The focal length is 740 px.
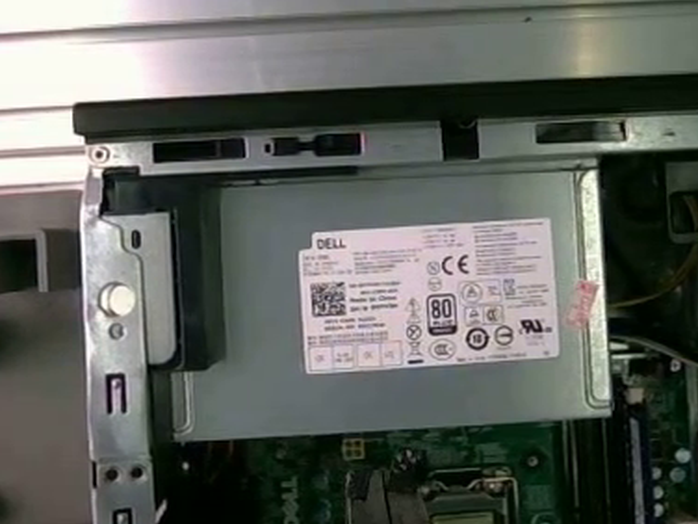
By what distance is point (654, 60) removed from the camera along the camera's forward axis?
0.381 m

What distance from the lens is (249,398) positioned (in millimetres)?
222

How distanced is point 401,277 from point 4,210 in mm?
243

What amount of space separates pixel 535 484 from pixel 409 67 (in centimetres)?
21.9

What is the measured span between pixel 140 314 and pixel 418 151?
0.092m

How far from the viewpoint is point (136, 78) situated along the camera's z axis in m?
0.372

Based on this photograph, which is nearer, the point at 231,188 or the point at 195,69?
the point at 231,188

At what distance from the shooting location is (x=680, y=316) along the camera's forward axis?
14.76 inches

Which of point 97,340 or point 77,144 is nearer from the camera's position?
point 97,340

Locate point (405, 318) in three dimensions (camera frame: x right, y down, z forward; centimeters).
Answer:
(1.7, 1.7, 22.3)

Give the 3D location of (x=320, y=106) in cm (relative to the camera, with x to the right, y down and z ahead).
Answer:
(-0.8, -4.4, 20.8)

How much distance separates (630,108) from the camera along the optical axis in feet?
0.698

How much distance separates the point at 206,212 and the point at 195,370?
46 millimetres

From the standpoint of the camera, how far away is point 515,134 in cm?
21.3

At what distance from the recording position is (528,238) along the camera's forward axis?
0.223m

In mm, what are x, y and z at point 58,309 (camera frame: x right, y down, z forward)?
(-147, 24, 371)

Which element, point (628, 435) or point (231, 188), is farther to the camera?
point (628, 435)

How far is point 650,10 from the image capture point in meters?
0.380

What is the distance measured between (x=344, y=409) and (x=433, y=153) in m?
0.081

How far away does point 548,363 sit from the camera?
0.225m

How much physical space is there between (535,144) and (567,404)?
0.079m
